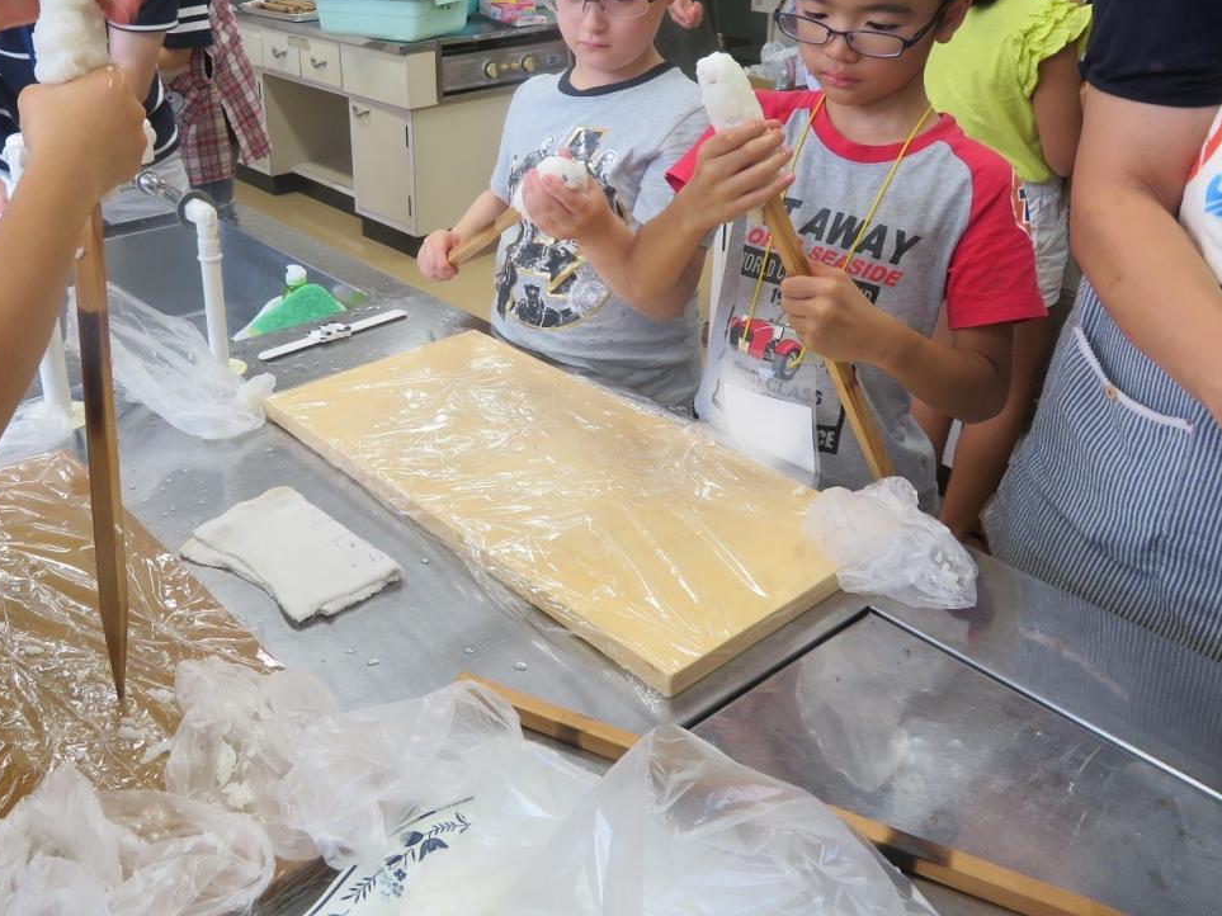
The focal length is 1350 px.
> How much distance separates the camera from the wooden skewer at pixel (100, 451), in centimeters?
78.8
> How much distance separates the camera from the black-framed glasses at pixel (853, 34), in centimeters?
104.3
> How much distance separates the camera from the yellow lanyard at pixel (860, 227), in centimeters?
109.6
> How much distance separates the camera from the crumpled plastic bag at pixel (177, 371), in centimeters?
115.1
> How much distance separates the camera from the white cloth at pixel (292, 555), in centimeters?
92.9
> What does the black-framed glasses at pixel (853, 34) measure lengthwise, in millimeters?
118
